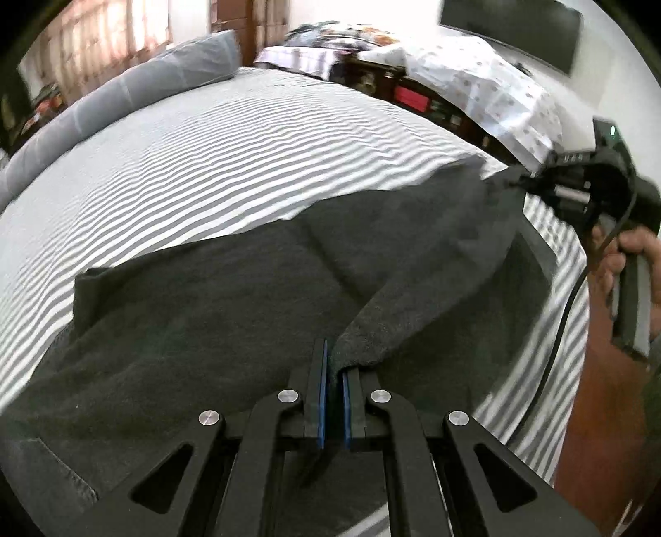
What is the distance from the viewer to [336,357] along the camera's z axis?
0.10m

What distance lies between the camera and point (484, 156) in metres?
0.39

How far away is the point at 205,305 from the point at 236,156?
21.7 cm

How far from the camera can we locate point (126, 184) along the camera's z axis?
24.9 cm

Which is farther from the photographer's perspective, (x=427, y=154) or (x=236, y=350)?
(x=427, y=154)

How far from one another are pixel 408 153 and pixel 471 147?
0.21 meters

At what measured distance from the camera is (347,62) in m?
1.27

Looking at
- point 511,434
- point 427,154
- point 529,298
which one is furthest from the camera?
point 427,154

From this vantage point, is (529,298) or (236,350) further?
(529,298)

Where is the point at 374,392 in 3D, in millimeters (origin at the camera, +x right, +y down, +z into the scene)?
(14, 38, 79)

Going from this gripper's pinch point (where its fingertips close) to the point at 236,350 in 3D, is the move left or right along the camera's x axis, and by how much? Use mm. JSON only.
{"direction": "left", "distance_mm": 59}

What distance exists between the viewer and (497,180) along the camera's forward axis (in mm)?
225

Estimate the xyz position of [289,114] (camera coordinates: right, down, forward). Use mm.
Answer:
(-79, -300, 391)

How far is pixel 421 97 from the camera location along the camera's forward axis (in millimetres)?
1104

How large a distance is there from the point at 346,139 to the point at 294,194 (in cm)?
16.2

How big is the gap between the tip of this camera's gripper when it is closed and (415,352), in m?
0.06

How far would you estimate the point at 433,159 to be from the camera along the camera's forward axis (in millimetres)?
328

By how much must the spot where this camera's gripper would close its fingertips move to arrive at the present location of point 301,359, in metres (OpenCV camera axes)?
(-0.018, 0.013, 0.013)

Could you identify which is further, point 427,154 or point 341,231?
point 427,154

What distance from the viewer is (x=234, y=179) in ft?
0.83

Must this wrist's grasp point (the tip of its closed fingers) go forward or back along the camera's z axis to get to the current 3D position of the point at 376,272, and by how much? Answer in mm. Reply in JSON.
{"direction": "forward", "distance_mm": 57}

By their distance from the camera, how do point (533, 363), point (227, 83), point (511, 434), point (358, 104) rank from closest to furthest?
point (511, 434), point (533, 363), point (358, 104), point (227, 83)

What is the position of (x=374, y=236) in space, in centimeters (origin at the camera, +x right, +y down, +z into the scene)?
(3.5, -3.6, 21.0)

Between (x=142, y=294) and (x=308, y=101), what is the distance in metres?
0.50

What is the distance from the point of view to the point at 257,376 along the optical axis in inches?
5.27

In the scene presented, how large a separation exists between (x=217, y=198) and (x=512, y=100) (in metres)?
1.31

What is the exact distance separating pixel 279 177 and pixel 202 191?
0.284 feet
